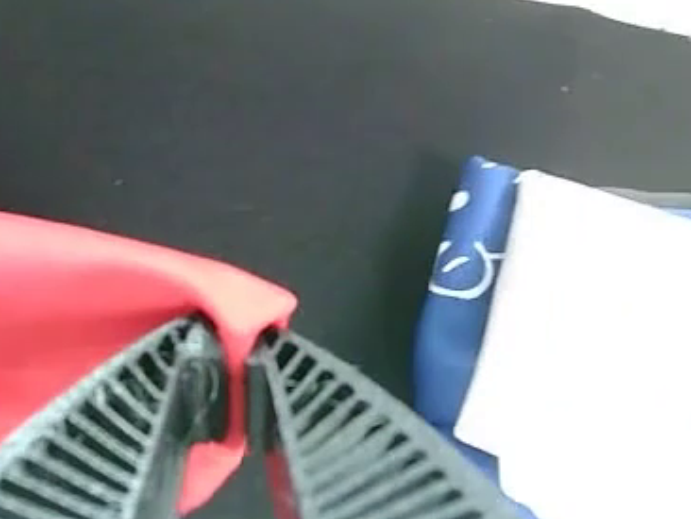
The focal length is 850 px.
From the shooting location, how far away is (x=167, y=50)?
38.9 centimetres

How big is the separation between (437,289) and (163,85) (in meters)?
0.16

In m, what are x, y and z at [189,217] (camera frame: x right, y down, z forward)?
(-0.067, -0.018, 0.365)

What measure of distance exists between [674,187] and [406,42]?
140 millimetres

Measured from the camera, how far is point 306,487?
3.82 inches

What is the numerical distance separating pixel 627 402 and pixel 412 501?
213 millimetres

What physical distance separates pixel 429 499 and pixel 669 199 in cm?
32.2

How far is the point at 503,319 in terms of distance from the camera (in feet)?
0.99

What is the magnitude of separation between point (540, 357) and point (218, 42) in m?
0.21

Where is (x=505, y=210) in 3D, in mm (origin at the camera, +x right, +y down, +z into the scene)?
(62, -19, 334)

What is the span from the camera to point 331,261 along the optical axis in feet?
1.20

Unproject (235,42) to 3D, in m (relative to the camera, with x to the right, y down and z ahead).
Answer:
(-0.052, -0.103, 0.395)

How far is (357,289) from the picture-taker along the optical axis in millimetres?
363

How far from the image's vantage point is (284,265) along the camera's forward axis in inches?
14.29

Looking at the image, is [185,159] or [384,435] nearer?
[384,435]

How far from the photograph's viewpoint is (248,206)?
0.37 m

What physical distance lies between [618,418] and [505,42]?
0.20 meters

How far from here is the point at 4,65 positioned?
37.6cm

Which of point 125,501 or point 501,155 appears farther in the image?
point 501,155

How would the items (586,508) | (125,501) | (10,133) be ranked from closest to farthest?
(125,501) < (586,508) < (10,133)

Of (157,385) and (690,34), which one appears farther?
(690,34)

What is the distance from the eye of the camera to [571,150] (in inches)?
15.63

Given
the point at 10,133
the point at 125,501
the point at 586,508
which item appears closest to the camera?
the point at 125,501
